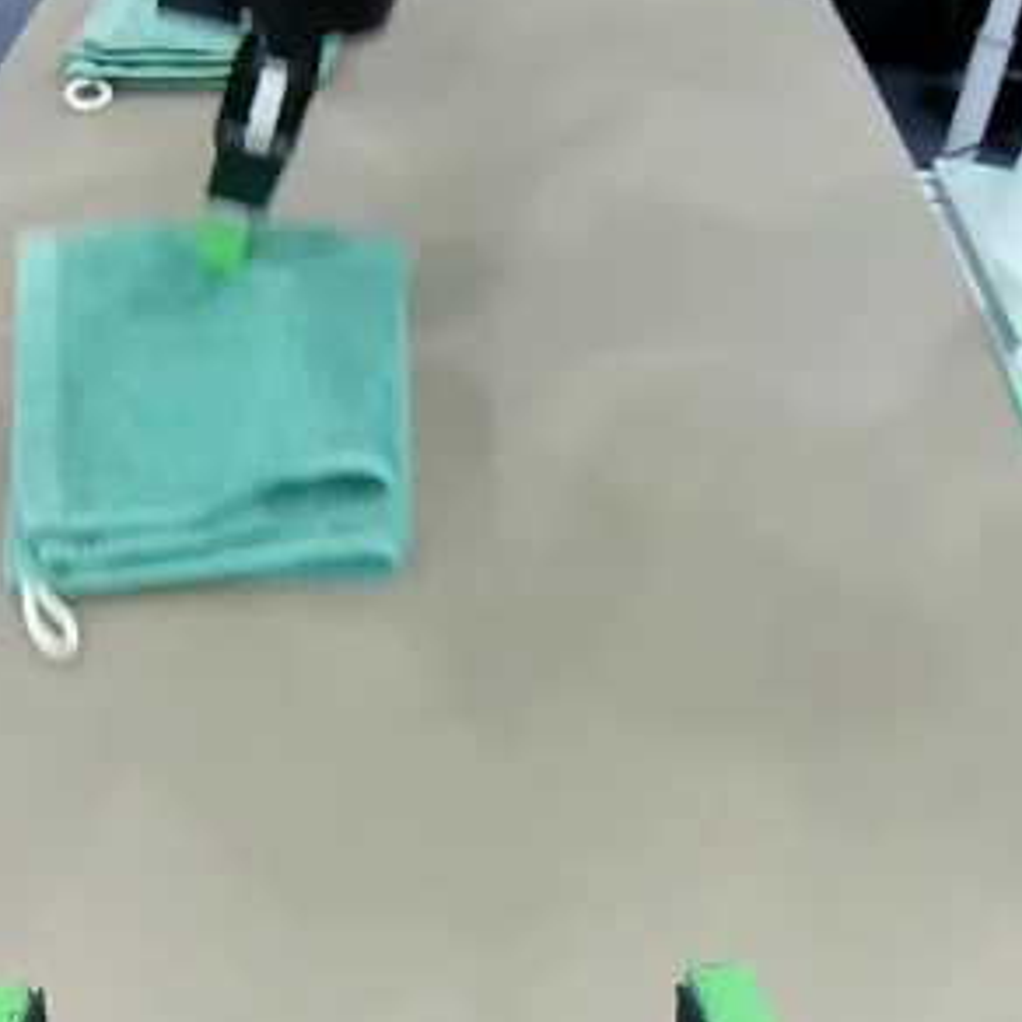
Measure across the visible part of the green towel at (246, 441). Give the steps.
True span ≈ 16.6 cm
Opposite edges: (15, 441), (407, 441)
Span in pixels = 407 - 15 = 392 px
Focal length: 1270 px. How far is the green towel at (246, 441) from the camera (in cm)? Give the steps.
Depth = focal length × true span / span in pixels = 1270 × 16.6 / 392 = 53.8 cm
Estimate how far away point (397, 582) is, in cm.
51.2
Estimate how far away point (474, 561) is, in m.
0.518
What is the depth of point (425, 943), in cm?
42.3
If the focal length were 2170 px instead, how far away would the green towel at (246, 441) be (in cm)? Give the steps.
Depth = focal length × true span / span in pixels = 2170 × 16.6 / 392 = 91.9 cm
